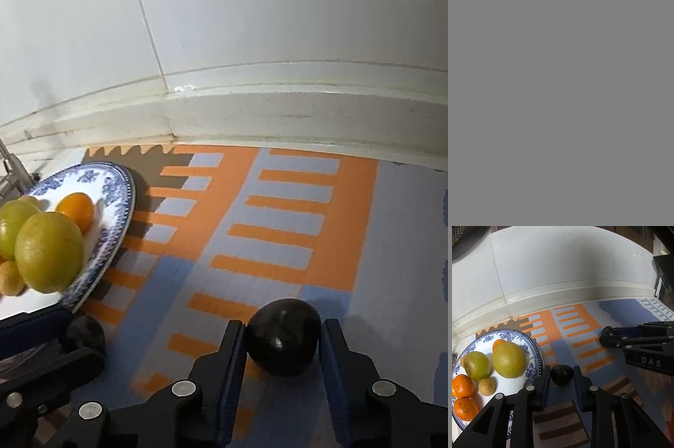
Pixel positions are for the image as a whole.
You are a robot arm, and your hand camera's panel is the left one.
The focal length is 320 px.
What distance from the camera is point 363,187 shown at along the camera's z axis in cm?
17.9

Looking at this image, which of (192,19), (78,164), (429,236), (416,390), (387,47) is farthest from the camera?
(78,164)

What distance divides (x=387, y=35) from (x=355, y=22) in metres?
0.023

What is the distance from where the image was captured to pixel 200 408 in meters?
0.073

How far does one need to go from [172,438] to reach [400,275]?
0.125 metres

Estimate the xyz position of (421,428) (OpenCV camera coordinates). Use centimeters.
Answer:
(4.4, 4.8, 5.2)

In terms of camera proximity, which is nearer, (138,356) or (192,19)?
(138,356)

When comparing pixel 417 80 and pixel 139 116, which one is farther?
pixel 139 116

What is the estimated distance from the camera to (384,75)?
0.182m

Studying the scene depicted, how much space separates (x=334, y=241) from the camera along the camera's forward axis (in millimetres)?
160

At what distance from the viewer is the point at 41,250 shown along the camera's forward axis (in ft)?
0.540

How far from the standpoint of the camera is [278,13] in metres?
0.187

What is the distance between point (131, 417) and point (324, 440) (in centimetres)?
7.2

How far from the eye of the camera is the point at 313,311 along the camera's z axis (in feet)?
0.364

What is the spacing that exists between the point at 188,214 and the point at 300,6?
163 mm

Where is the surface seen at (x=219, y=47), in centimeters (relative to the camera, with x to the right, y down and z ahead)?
(-0.9, -14.2, 22.8)

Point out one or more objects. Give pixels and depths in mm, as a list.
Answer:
- plate (121, 193): 230 mm

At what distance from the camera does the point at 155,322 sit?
15.6cm
